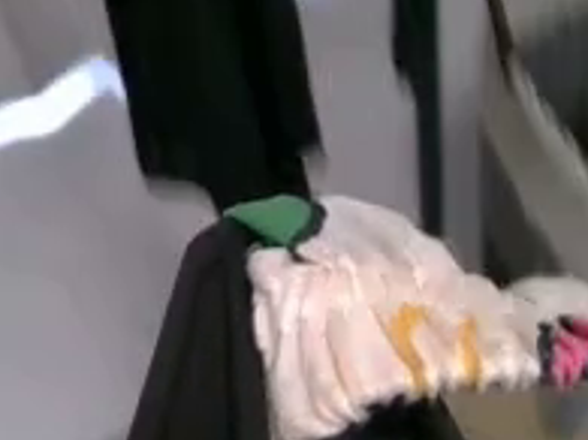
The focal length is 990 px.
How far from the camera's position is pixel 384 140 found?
1.50 meters

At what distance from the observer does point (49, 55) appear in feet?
5.12

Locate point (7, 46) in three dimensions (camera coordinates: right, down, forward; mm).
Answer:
(-445, -270, 1502)

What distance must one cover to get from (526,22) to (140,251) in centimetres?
60.7

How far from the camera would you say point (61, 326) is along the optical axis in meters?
1.33

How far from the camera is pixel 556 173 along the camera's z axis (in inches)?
33.06

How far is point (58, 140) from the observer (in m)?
1.56

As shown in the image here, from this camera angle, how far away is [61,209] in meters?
1.47

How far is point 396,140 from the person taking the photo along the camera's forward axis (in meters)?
1.49

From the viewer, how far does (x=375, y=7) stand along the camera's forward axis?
169.0cm

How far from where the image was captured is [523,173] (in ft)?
3.02

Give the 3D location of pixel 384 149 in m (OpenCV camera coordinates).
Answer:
(0.130, -0.103, 1.482)

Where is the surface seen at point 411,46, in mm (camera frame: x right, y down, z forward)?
(99, -149, 876)
